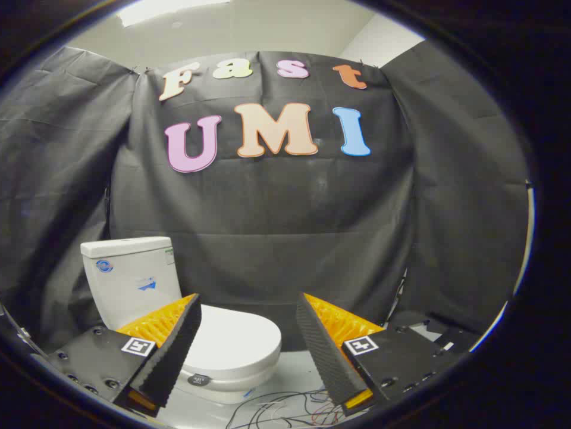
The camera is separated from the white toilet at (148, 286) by 51 centimetres.
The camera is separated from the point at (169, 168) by 77 centimetres.
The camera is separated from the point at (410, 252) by 85 centimetres.
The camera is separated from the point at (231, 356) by 30 centimetres.
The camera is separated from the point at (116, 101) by 60 centimetres.
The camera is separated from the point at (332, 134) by 81 centimetres.
